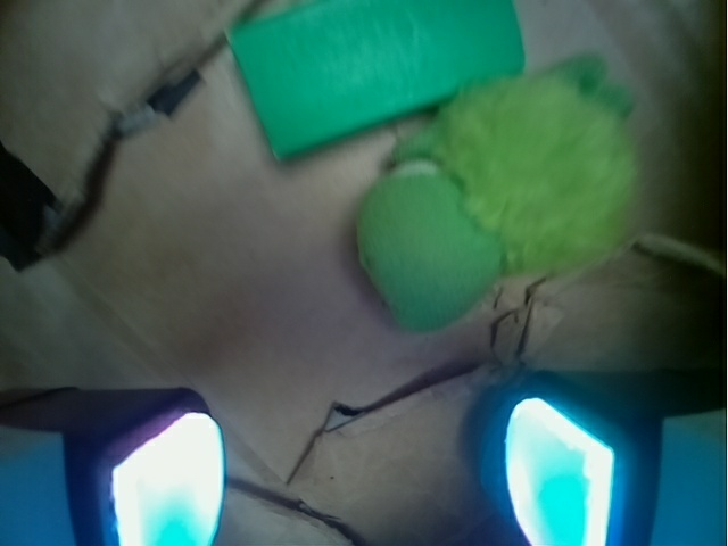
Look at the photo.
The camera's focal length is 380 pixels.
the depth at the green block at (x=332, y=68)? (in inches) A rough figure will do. 3 in
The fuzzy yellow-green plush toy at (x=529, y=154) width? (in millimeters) 40 mm
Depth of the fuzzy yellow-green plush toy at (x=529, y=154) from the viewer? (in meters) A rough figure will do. 0.07 m
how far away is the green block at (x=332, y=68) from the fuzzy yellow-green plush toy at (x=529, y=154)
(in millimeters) 44 mm
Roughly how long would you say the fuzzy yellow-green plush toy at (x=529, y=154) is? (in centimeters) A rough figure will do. 6 cm
